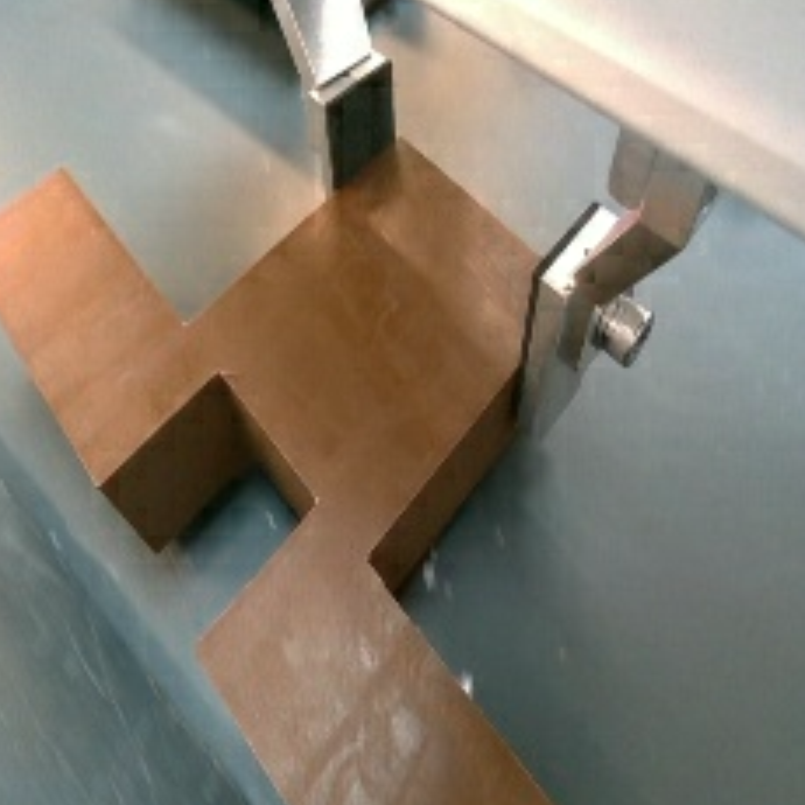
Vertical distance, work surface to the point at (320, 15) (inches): 2
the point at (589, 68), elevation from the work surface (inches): 4
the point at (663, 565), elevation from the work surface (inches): 0
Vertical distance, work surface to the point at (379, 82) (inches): 2
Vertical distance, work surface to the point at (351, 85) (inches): 2
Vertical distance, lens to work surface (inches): 5
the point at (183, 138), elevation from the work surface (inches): 0
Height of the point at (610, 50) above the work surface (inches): 4
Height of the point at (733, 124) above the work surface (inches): 4
